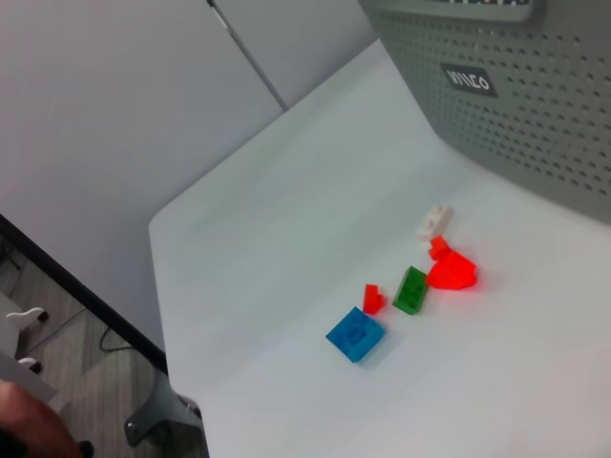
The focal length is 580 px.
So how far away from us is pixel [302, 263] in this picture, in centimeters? 52.7 cm
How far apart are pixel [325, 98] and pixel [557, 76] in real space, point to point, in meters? 0.503 m
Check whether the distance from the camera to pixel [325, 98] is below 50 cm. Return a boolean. false
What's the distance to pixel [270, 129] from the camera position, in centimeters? 81.0 cm
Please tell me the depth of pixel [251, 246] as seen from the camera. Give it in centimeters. 60.4 cm
